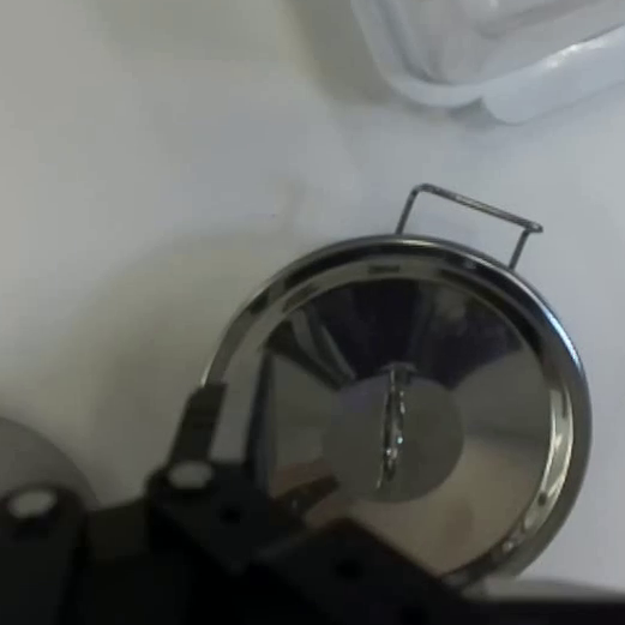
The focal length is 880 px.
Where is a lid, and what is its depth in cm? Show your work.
Location: (422, 409)
Edges: (234, 321), (583, 466)
Size in the image = √((583 − 234)² + (466 − 321)²) = 378 px
Actual size ≈ 9.3 cm
Depth = focal length × actual size / size in the image = 880 × 9.3 / 378 = 21.7 cm
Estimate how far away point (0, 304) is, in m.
0.254
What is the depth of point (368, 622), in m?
0.085
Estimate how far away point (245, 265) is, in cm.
25.3
